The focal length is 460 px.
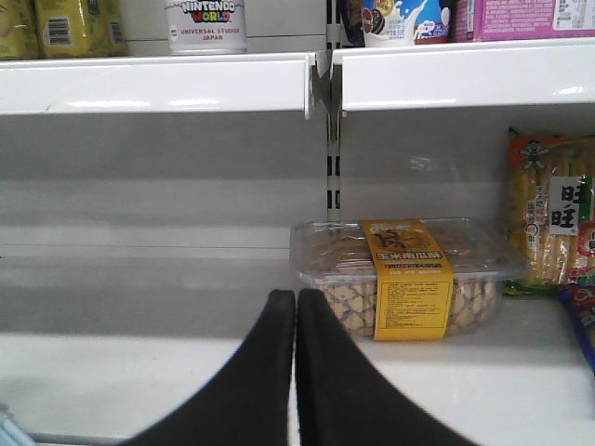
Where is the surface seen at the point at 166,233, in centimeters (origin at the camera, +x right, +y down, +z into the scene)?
(-20.2, 3.8, 70.7)

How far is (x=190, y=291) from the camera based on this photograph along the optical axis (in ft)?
2.034

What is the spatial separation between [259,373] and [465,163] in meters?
0.593

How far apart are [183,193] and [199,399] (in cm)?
63.3

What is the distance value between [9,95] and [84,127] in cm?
40.3

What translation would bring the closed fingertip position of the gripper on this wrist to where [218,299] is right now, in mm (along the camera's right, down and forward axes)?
(-103, 88, 476)

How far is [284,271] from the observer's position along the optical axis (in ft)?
2.174

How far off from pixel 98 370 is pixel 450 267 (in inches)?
14.55

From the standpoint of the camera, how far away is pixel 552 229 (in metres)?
0.555

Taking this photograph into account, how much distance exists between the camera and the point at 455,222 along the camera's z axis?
0.573 m

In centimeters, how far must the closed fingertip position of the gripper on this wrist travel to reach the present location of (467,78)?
17.0

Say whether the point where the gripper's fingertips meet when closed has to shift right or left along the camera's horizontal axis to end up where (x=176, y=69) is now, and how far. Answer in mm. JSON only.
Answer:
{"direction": "left", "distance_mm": 72}

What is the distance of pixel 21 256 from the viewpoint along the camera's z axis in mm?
745

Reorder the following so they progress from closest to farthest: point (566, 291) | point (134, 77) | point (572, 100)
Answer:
point (572, 100)
point (134, 77)
point (566, 291)

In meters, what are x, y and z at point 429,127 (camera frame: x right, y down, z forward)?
(0.172, -0.107, 0.606)

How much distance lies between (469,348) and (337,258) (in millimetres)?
163

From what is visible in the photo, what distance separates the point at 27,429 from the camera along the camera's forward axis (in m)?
0.400

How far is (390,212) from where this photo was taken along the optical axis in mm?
654

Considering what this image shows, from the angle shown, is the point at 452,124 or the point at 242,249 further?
the point at 242,249

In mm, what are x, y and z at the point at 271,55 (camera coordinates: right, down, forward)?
(-15, -90, 268)

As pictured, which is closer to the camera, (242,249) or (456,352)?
(456,352)

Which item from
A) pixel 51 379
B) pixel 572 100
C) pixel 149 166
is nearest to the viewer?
pixel 572 100

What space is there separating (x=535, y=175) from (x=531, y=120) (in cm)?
7.8

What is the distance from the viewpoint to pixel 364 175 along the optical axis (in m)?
0.639

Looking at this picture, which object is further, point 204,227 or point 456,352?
point 204,227

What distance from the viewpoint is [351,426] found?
6.2 cm

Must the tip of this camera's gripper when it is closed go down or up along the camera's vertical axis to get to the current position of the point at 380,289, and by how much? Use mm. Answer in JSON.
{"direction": "down", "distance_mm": 49}
